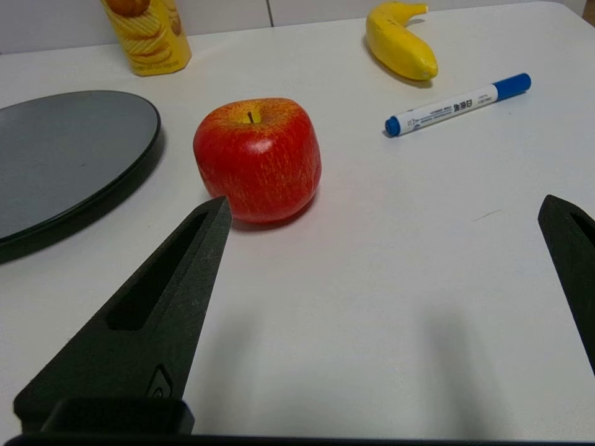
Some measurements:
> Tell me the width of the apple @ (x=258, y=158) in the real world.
7 centimetres
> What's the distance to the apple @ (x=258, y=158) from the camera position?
22 centimetres
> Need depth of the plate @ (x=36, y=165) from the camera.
32 centimetres
